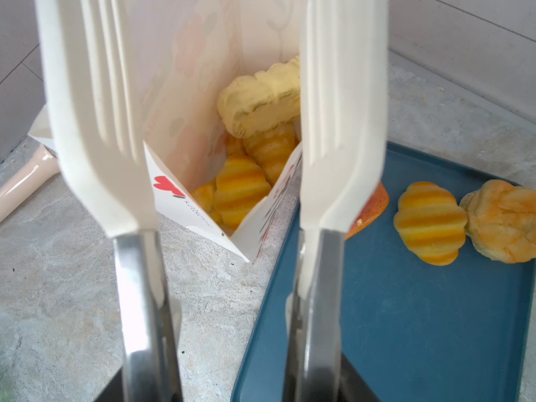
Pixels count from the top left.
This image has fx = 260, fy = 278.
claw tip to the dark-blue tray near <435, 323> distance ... 328 millimetres
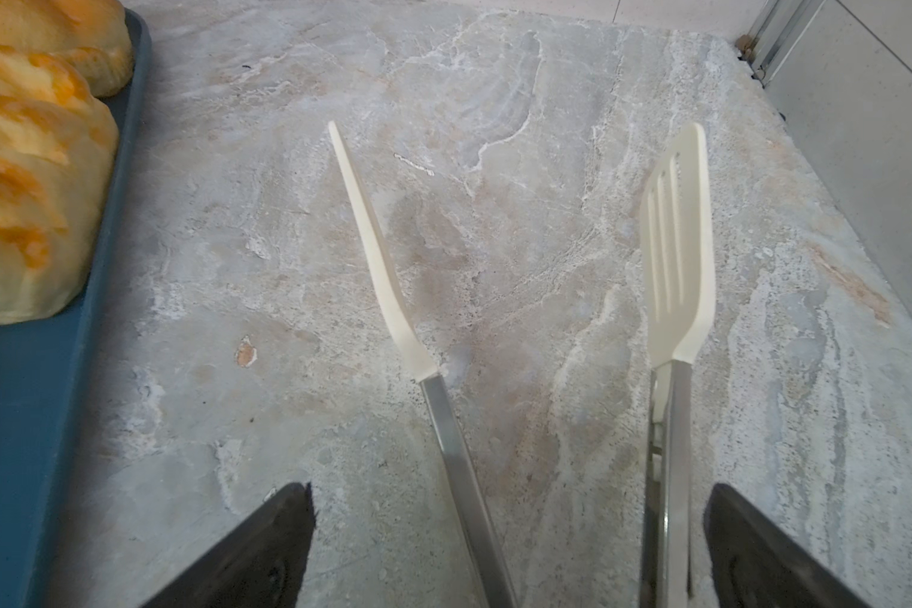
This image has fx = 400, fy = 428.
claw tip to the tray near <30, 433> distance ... 162 millimetres
